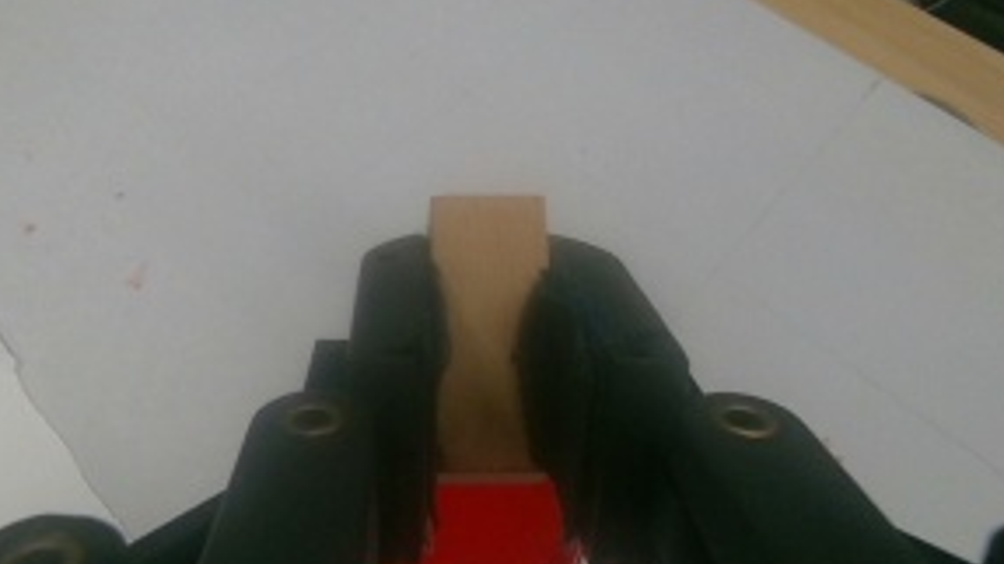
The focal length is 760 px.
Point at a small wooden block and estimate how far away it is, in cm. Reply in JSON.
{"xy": [488, 229], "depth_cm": 9.6}
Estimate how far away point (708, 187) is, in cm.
29.6
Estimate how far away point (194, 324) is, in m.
0.244
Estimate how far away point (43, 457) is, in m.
0.217
